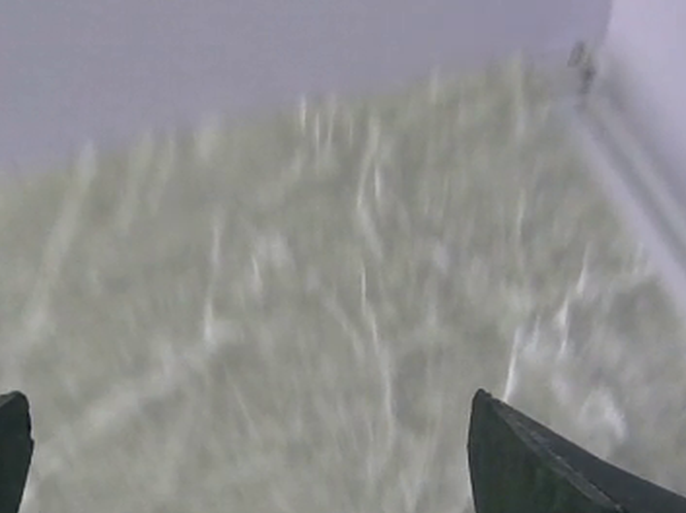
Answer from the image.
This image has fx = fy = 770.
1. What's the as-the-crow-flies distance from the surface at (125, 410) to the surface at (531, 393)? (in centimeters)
22.1
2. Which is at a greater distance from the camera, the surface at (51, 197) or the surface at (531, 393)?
surface at (51, 197)
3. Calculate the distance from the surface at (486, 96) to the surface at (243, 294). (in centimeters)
23.5
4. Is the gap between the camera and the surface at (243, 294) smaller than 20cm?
No
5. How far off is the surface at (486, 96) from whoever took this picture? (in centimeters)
56.7
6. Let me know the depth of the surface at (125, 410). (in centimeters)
41.8
